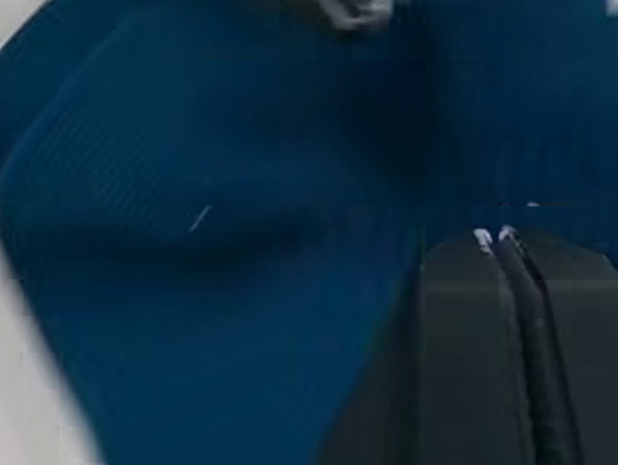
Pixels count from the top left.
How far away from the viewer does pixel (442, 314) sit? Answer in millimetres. About 72 mm.
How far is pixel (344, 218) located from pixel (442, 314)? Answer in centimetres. About 5.5 cm.
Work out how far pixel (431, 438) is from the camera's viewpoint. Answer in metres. About 0.062 m.
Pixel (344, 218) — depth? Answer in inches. About 5.0 in.
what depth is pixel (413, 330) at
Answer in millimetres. About 73 mm.
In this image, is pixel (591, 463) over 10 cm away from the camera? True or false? False.
